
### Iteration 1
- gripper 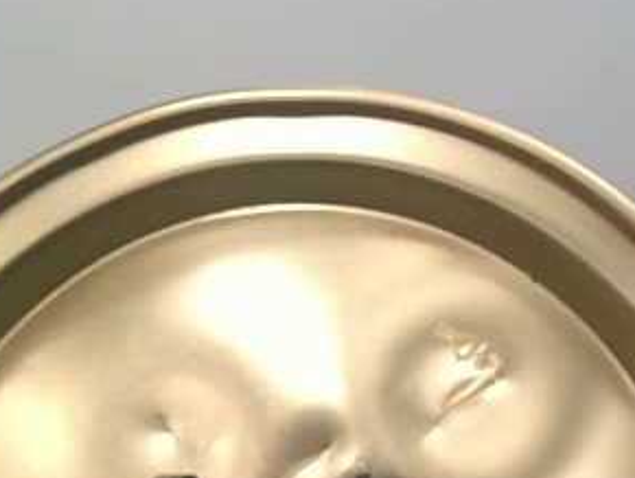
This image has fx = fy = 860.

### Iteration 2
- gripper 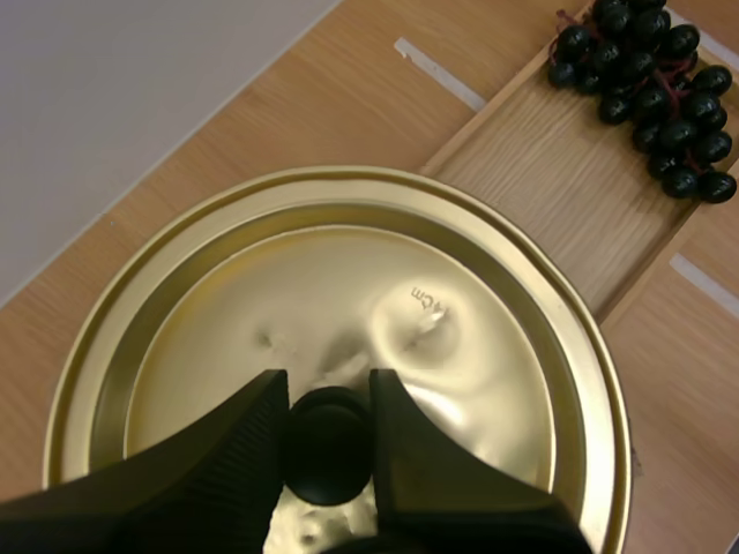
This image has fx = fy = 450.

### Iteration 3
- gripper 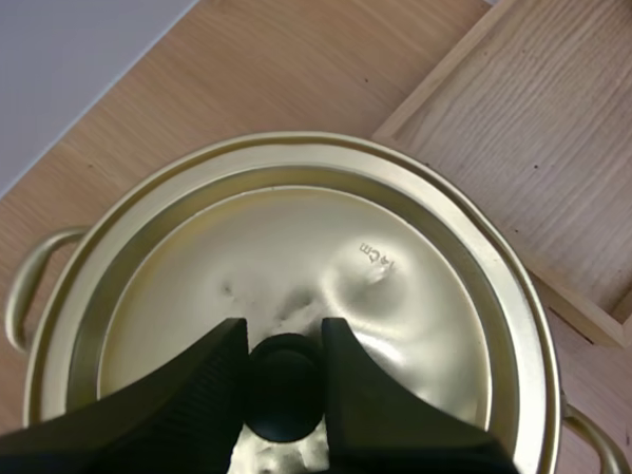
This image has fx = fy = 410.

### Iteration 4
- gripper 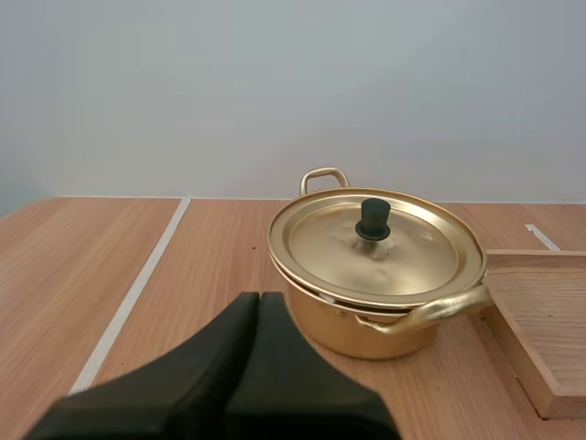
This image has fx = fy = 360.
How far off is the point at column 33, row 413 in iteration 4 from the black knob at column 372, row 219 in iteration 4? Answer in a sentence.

The point at column 33, row 413 in iteration 4 lies at a distance from the black knob at column 372, row 219 in iteration 4 of about 26.4 centimeters.

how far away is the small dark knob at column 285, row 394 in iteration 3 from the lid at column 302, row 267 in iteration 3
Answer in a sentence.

As the crow flies, the lid at column 302, row 267 in iteration 3 to the small dark knob at column 285, row 394 in iteration 3 is 4.5 centimeters.

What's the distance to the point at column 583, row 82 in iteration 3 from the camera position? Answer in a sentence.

Looking through the camera, the point at column 583, row 82 in iteration 3 is about 22.4 centimeters away.

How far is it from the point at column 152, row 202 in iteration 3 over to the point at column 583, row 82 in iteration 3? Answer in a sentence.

In the real scene, the point at column 152, row 202 in iteration 3 and the point at column 583, row 82 in iteration 3 are separated by 23.6 centimeters, point to point.

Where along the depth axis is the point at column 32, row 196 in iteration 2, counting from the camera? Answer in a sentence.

The distance between the lens and the point at column 32, row 196 in iteration 2 is 31.9 centimeters.

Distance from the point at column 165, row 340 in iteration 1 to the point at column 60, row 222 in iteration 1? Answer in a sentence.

The direct distance between the point at column 60, row 222 in iteration 1 and the point at column 165, row 340 in iteration 1 works out to 2.7 centimeters.

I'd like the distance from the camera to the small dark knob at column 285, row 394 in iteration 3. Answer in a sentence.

The small dark knob at column 285, row 394 in iteration 3 sits 11.7 centimeters from the camera.

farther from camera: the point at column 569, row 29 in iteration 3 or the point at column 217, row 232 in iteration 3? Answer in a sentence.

Of the two, the point at column 569, row 29 in iteration 3 and the point at column 217, row 232 in iteration 3, the farther is the point at column 569, row 29 in iteration 3.

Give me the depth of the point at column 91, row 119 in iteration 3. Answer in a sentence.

The point at column 91, row 119 in iteration 3 is at a depth of 25.0 centimeters.

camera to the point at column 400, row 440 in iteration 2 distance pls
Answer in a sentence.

The z-distance from the camera to the point at column 400, row 440 in iteration 2 is 7.8 centimeters.

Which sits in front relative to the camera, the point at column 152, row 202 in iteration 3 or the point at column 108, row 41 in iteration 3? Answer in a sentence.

Of the point at column 108, row 41 in iteration 3 and the point at column 152, row 202 in iteration 3, the one nearer the lens is the point at column 152, row 202 in iteration 3.

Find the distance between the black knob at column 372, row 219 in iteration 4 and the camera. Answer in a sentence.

The depth of the black knob at column 372, row 219 in iteration 4 is 27.0 centimeters.

